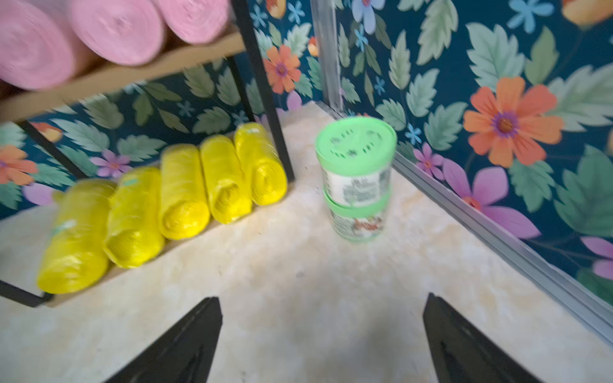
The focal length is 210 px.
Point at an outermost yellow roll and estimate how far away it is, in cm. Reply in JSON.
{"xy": [75, 261], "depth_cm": 21.2}
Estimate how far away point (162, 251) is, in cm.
26.0
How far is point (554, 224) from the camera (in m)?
0.228
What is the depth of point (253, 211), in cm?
28.1
